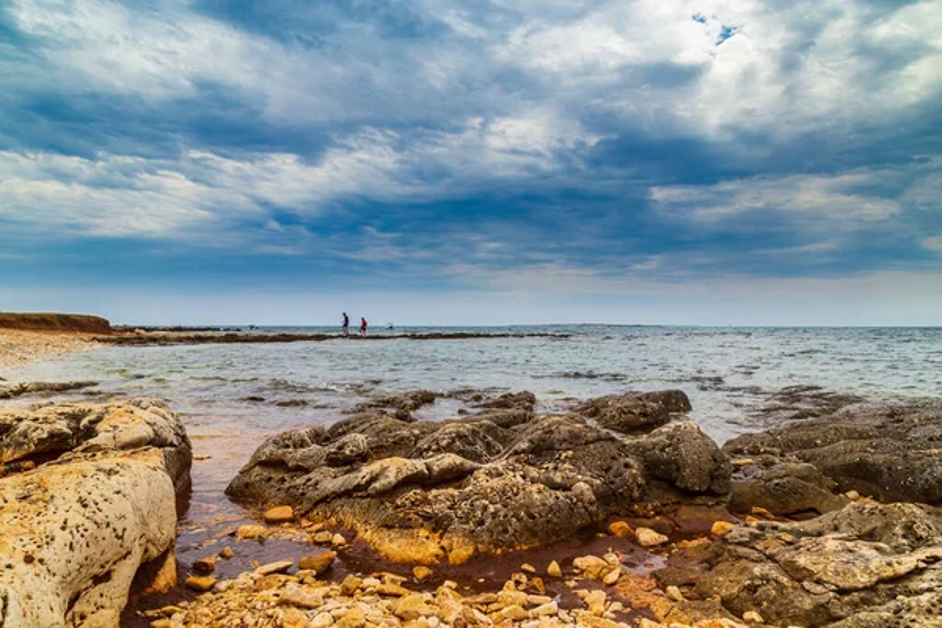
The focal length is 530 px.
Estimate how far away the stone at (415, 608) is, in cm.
463.7
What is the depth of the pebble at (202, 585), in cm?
525.0
